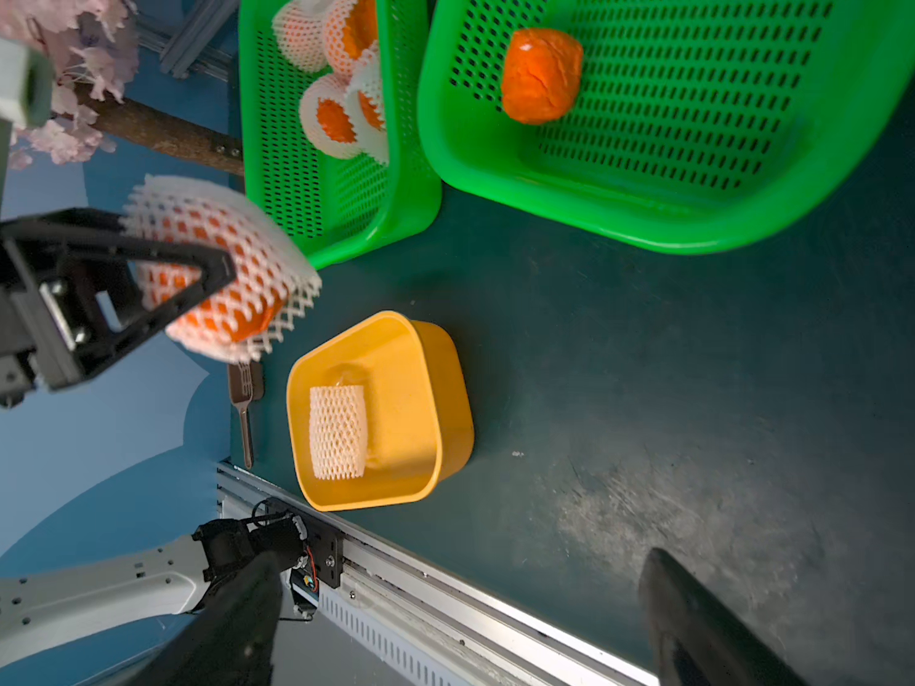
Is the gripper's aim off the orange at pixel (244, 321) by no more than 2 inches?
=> No
